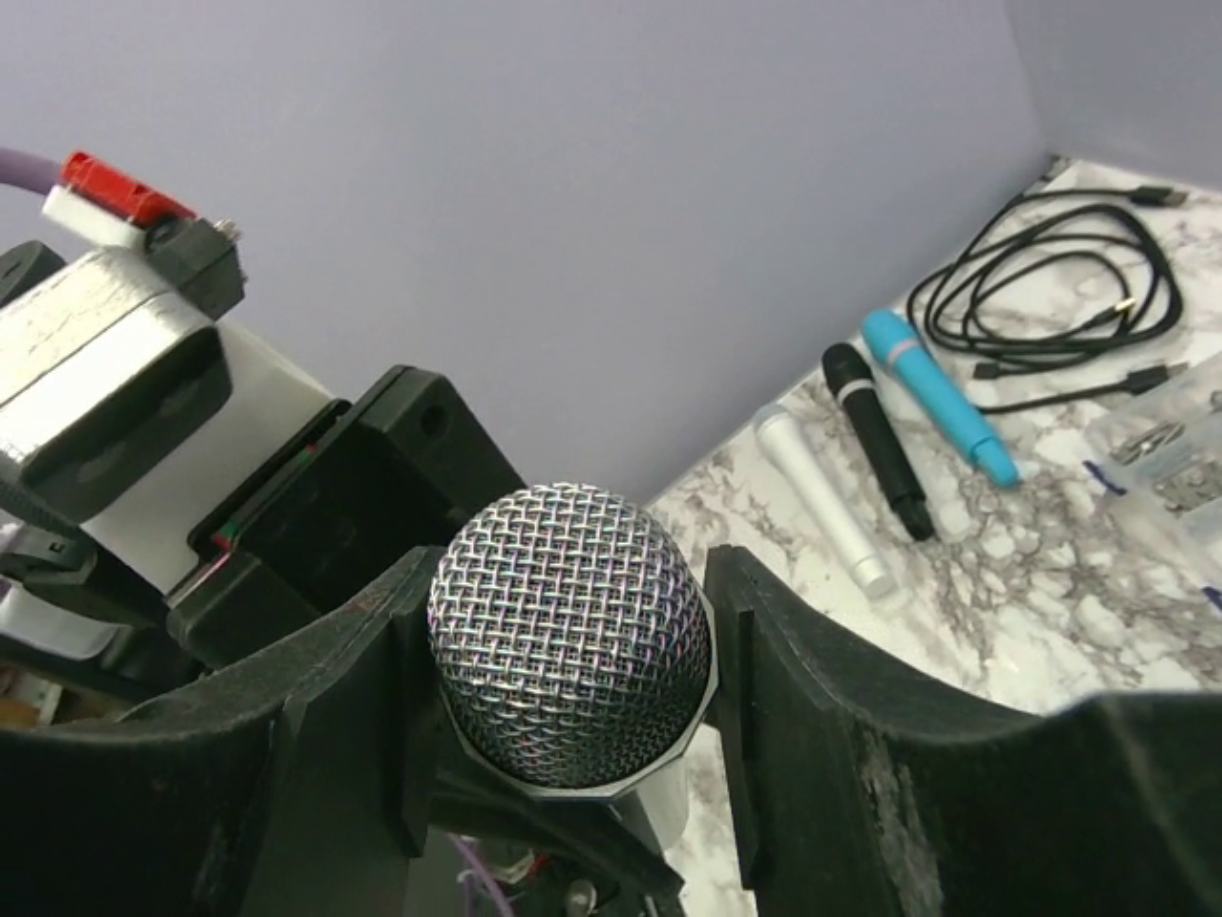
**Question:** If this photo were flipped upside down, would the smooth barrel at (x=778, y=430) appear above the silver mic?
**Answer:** no

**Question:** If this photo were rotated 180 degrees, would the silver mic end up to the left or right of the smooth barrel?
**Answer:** right

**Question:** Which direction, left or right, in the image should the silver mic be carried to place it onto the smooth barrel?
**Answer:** right

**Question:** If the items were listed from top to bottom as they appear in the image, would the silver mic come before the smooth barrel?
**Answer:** no

